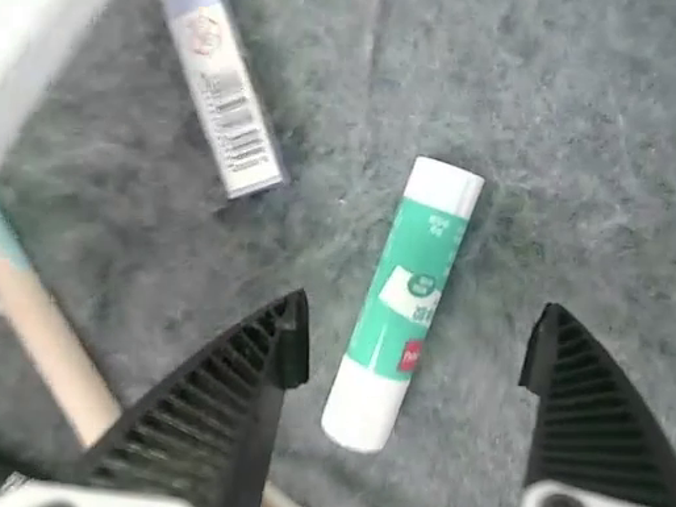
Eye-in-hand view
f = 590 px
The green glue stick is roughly 2.0 centimetres across.
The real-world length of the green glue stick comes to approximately 8.9 centimetres.
